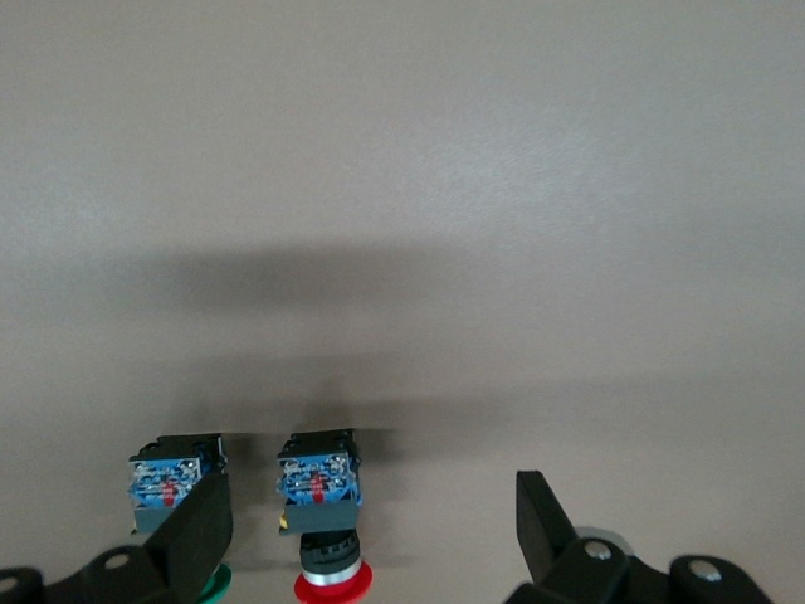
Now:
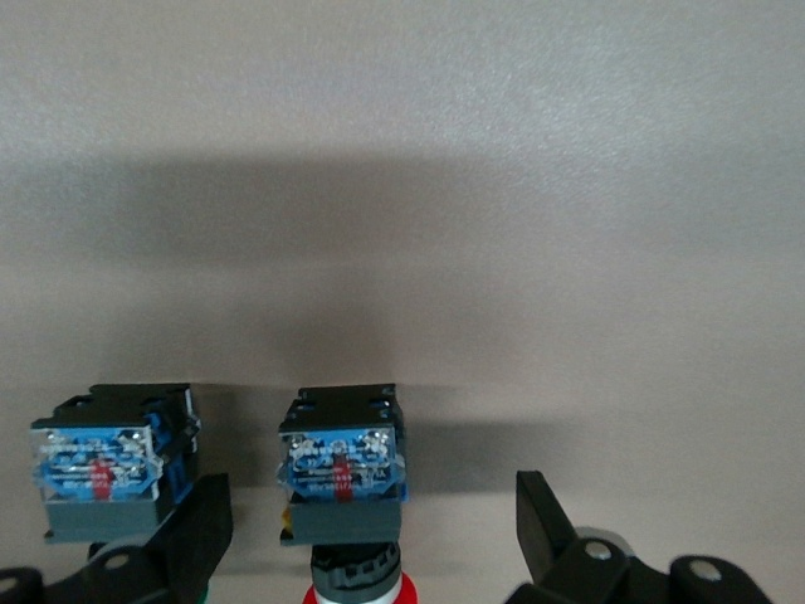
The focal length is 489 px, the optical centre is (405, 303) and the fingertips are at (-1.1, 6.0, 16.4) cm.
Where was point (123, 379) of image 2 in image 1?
[178, 431]
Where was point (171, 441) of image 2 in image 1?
[210, 469]
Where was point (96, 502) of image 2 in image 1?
[165, 508]
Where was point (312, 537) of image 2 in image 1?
[300, 528]
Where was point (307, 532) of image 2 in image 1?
[296, 525]
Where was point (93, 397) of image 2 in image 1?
[161, 443]
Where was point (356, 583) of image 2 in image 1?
[328, 559]
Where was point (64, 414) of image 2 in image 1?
[145, 453]
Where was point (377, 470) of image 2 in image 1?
[338, 481]
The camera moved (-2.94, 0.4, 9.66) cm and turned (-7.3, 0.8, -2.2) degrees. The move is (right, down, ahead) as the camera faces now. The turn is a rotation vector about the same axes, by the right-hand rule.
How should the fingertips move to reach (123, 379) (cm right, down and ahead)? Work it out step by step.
Match in image 1: (178, 431)
Lens distortion: small
Without the rotation = (178, 431) rotated by (7.3, -0.8, 2.2) degrees = (172, 358)
Disparity in x = 172 - 123 = 49 px
Pixels from centre = 172 - 405 = -233 px
Depth = (focal length * move right - pixels from centre * move ahead) / disparity = (489 * (-2.94) - (-233) * 9.66) / 49 = (-1437.66 - (-2250.78)) / 49 = 813.12 / 49 = 16.6 cm
Right of the camera = (x - centre x) * depth / focal length = (123 - 405) * 16.6 / 489 = -9.6 cm
Down from the camera = (y - centre y) * depth / focal length = (379 - 303) * 16.6 / 489 = 2.6 cm
From the fingertips = (right, down, depth) - fingertips = (-9.6, 2.6, 16.6) - (-1.1, 6.0, 16.4) = (-8.5, -3.4, 0.2) cm
Would the fingertips close on that exact spot? no
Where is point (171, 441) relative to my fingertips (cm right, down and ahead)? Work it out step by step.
Match in image 1: (210, 469)
Lens distortion: small
Without the rotation = (210, 469) rotated by (7.3, -0.8, 2.2) degrees = (204, 395)
Disparity in y = 395 - 441 = -46 px
Pixels from centre = 395 - 303 = 92 px
Depth = (focal length * move down - pixels from centre * move ahead) / disparity = (489 * 0.4 - 92 * 9.66) / (-46) = (195.6 - 888.72) / (-46) = -693.12 / (-46) = 15.1 cm
Right of the camera = (x - centre x) * depth / focal length = (171 - 405) * 15.1 / 489 = -7.2 cm
Down from the camera = (y - centre y) * depth / focal length = (441 - 303) * 15.1 / 489 = 4.3 cm
From the fingertips = (right, down, depth) - fingertips = (-7.2, 4.3, 15.1) - (-1.1, 6.0, 16.4) = (-6.1, -1.7, -1.3) cm
Would the fingertips close on that exact spot? no
